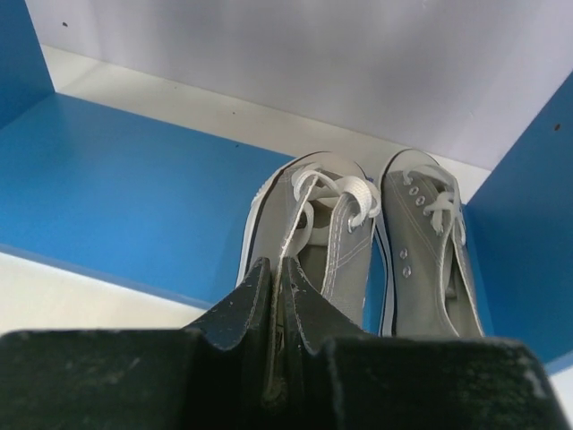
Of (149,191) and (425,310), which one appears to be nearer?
(425,310)

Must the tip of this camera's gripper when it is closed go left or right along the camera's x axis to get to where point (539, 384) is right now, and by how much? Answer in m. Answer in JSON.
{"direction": "right", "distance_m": 0.027}

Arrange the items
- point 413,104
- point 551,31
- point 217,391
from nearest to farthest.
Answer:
point 217,391, point 551,31, point 413,104

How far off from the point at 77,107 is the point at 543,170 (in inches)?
18.00

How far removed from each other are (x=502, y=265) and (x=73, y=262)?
347 mm

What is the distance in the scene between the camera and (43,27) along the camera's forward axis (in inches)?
18.30

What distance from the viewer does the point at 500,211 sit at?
321 millimetres

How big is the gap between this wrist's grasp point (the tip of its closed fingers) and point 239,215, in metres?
0.180

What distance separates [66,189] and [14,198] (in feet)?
0.125

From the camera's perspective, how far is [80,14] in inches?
17.45

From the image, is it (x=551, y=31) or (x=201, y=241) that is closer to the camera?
(x=201, y=241)

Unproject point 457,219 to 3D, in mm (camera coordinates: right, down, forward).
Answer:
(124, 1, 252)

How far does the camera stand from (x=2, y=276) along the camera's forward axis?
25.4 cm

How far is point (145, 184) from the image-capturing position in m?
0.326

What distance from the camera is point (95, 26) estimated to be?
449 mm

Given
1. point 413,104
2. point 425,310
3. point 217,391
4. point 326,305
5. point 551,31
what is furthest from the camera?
point 413,104

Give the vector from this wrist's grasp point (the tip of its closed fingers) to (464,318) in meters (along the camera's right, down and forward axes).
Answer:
(0.115, 0.042, 0.068)

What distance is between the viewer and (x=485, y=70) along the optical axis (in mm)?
392

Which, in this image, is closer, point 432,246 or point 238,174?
point 432,246

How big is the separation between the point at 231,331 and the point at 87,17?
523 mm

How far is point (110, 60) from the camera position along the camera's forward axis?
0.477m

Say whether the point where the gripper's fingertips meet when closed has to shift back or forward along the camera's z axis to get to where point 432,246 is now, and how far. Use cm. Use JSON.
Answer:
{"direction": "forward", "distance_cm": 9.8}

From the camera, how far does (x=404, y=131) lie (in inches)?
18.26

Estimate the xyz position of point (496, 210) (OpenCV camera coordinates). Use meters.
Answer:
(0.199, -0.007, 0.330)

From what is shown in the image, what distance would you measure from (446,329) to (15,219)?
1.071 feet

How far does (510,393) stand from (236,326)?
0.058m

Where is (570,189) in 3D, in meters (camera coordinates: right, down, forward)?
(0.201, -0.020, 0.245)
